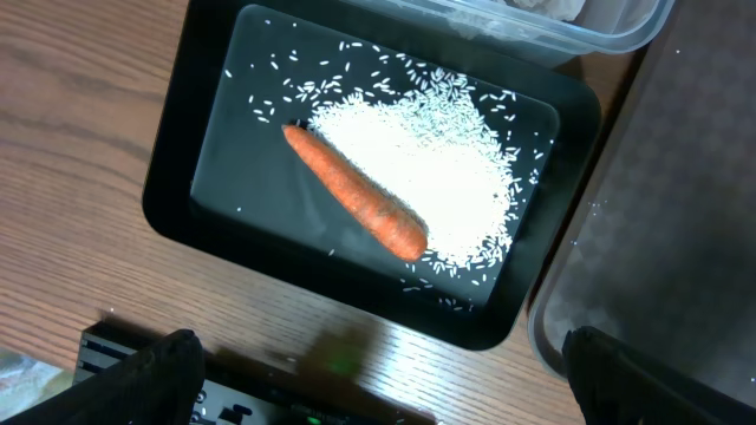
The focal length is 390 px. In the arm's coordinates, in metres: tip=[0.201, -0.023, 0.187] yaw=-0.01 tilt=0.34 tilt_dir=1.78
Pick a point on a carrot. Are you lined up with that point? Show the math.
Carrot: at (392, 226)
Where the gripper would land: (397, 231)
Error right in the image ≈ -0.004 m
Error up in the image ≈ 0.004 m
Image right, in the arm's axes = (cos(yaw), sin(yaw)) = (cos(-0.01), sin(-0.01)) = (1.000, -0.010)
Image up, in the arm's axes = (-sin(yaw), cos(yaw)) = (0.010, 1.000)
Move = error right × image right + error up × image up = -0.004 × (1.000, -0.010) + 0.004 × (0.010, 1.000) = (-0.004, 0.004) m
Target = tip + move = (0.201, -0.023) + (-0.004, 0.004) = (0.197, -0.019) m
Distance to move = √((-0.004)² + 0.004²) = 0.006 m
Lined up (within 0.02 m)? 0.006 < 0.02, so yes
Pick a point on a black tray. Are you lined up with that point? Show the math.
Black tray: at (193, 211)
Where the gripper would land: (397, 231)
Error right in the image ≈ -0.164 m
Error up in the image ≈ 0.006 m
Image right, in the arm's axes = (cos(yaw), sin(yaw)) = (cos(-0.01), sin(-0.01)) = (1.000, -0.010)
Image up, in the arm's axes = (-sin(yaw), cos(yaw)) = (0.010, 1.000)
Move = error right × image right + error up × image up = -0.164 × (1.000, -0.010) + 0.006 × (0.010, 1.000) = (-0.164, 0.008) m
Target = tip + move = (0.201, -0.023) + (-0.164, 0.008) = (0.037, -0.015) m
Distance to move = √((-0.164)² + 0.008²) = 0.164 m
Lined up (within 0.02 m)? 0.164 ≥ 0.02, so no
